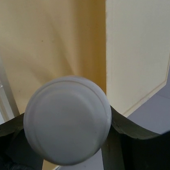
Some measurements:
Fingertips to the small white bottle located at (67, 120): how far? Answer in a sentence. The straight-line distance between the gripper tips and the small white bottle located at (67, 120) is 7.6cm.
